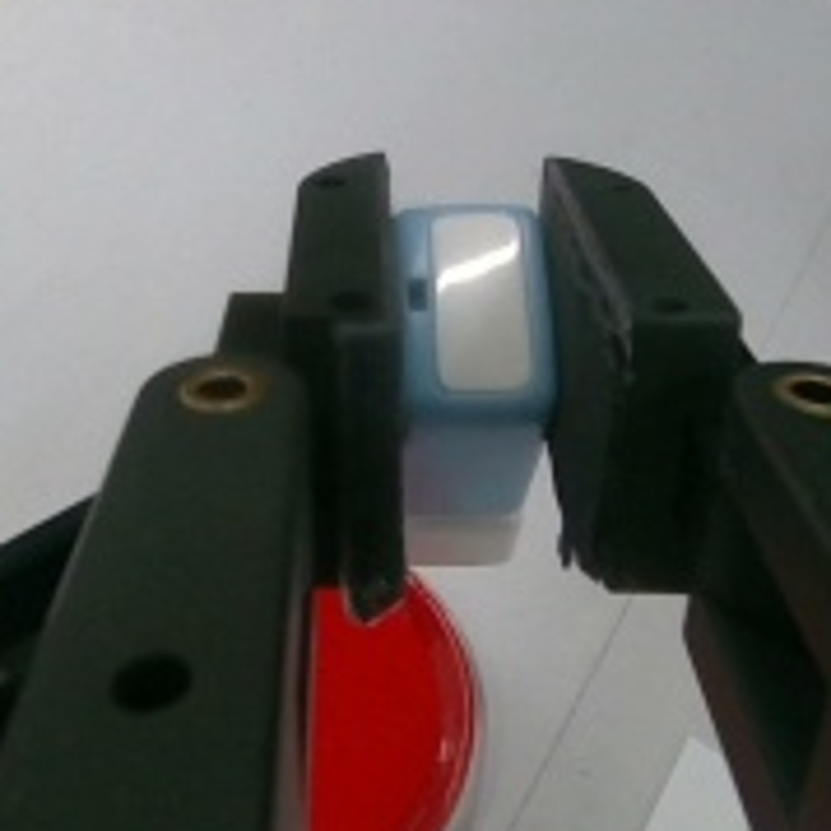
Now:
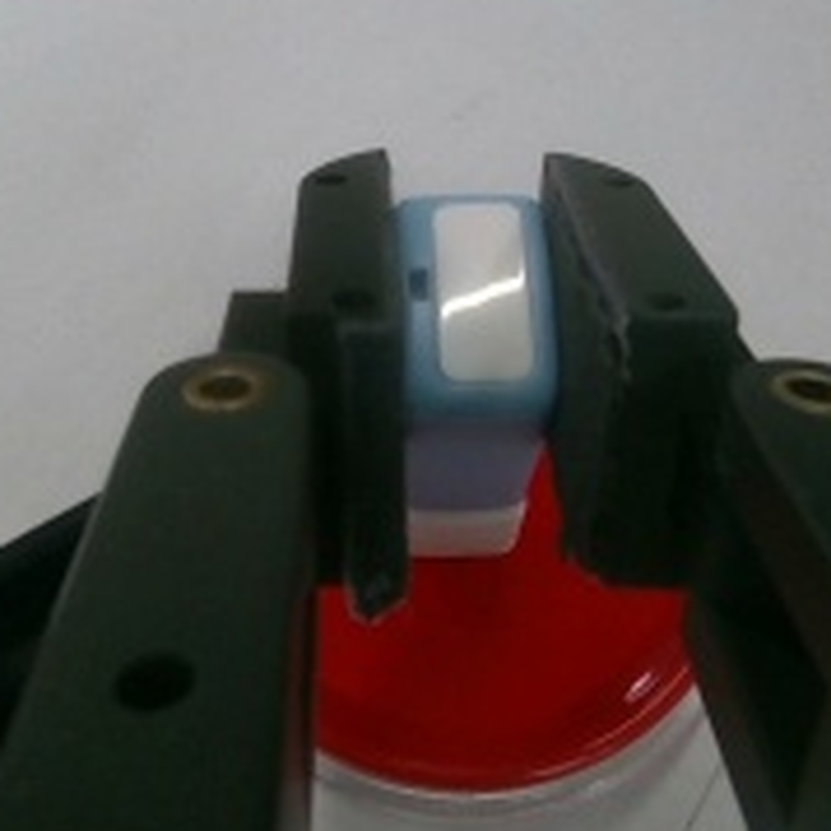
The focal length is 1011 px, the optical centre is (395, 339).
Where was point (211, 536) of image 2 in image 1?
on the gripper
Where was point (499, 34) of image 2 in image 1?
hidden
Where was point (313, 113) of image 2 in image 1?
hidden
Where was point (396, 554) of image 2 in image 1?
on the gripper
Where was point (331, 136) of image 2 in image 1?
hidden
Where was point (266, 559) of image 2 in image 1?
on the gripper
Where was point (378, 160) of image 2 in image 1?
on the gripper
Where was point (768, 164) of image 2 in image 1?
hidden
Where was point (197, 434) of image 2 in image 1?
on the gripper
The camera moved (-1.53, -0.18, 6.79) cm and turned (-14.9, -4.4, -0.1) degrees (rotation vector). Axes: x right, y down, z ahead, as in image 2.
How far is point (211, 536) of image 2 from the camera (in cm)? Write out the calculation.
Same point in image 1: it moves with the camera, so can't triangulate
Estimated depth: about 6.4 cm
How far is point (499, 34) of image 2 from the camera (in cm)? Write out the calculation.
Same point in image 1: hidden, so can't triangulate
Estimated depth: about 18.6 cm
